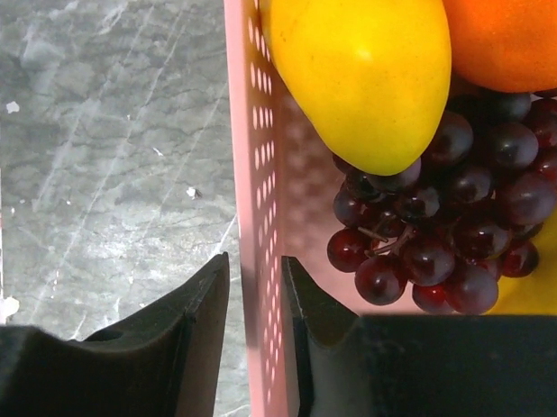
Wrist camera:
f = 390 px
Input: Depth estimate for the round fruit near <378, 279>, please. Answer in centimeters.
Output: Around 15.8 cm.
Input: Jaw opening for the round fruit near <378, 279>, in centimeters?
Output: Around 2.0 cm.
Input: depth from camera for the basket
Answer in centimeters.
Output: Around 21.5 cm.
